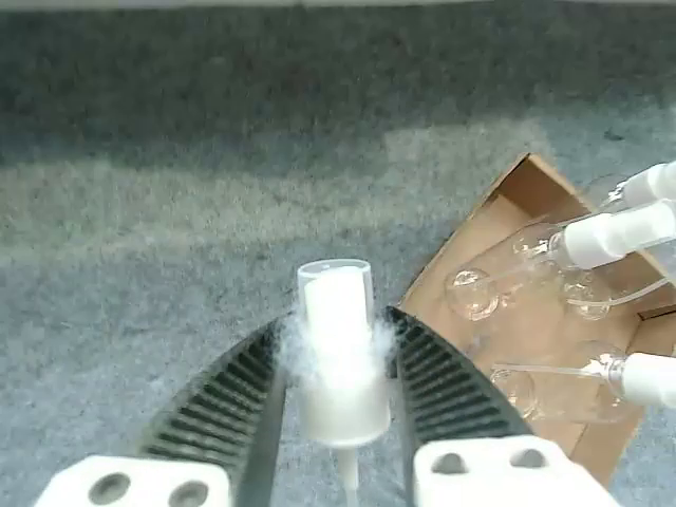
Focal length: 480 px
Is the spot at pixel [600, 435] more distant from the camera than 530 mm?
Nope.
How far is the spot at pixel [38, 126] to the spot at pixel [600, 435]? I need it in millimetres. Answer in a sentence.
They're about 410 mm apart.
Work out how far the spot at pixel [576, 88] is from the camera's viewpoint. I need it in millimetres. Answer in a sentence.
Its depth is about 396 mm.
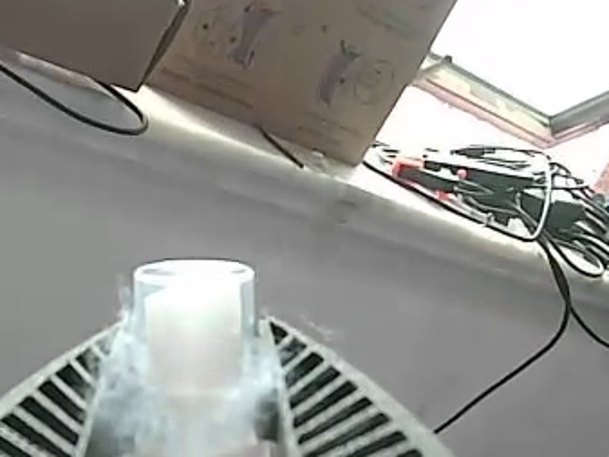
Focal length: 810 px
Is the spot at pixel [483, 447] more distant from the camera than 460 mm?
Yep.
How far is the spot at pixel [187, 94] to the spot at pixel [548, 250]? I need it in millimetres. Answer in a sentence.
They're about 316 mm apart.
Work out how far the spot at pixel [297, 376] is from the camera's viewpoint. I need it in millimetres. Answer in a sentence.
Its depth is about 120 mm.
